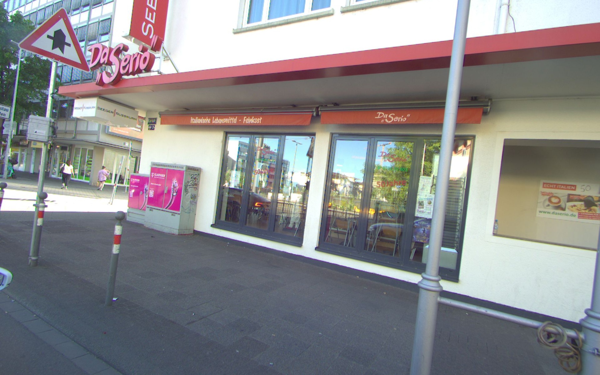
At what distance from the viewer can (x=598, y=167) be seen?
5.90 m

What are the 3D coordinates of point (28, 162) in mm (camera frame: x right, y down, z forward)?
(-27290, -3178, 30833)

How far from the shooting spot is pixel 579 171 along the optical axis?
6.03 m

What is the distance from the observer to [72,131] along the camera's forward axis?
26.5 meters

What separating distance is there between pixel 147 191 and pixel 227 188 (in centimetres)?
233

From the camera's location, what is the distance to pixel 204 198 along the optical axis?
811cm

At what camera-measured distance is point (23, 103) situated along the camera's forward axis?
903 inches

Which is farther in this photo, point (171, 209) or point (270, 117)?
point (171, 209)

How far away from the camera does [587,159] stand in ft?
19.6

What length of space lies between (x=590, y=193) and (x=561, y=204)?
0.49 m

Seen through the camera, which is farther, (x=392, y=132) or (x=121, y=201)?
(x=121, y=201)

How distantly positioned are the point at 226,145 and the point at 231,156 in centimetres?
38

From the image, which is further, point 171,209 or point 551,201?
point 171,209

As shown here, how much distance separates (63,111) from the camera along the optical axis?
2804 centimetres

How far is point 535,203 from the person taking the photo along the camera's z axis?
6314 mm

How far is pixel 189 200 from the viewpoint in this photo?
26.0ft

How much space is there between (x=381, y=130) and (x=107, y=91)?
7.24 metres

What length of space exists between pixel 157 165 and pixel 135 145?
21.7 metres

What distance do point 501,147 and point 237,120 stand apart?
5.26m

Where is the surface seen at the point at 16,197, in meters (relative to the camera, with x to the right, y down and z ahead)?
(-10.97, 0.06, 11.86)

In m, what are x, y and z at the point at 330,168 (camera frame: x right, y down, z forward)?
(0.60, -0.56, 6.44)

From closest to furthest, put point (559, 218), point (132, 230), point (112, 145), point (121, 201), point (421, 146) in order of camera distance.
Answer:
point (421, 146)
point (559, 218)
point (132, 230)
point (121, 201)
point (112, 145)

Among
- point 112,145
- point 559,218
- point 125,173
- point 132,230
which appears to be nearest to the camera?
point 559,218
